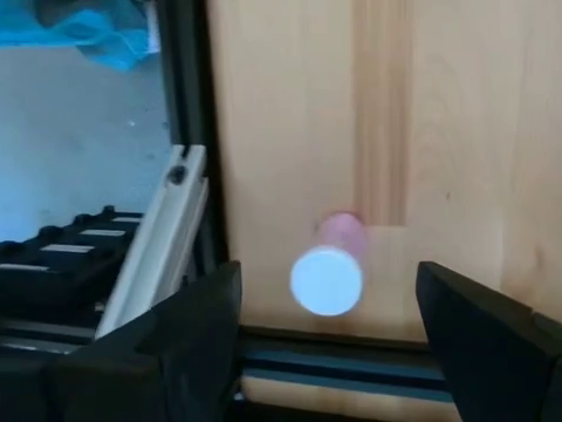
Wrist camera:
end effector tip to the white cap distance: 1.0 inches
